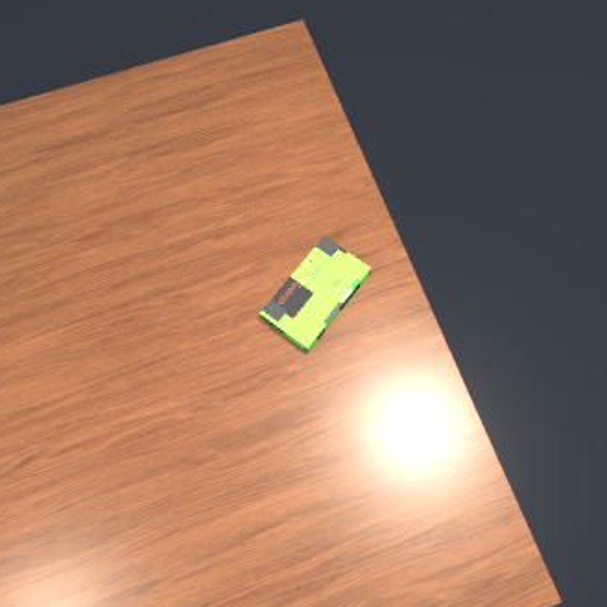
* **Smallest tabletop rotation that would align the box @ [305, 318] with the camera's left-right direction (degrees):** 52
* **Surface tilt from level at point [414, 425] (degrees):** 0
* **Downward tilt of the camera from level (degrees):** 70
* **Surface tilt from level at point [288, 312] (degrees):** 0
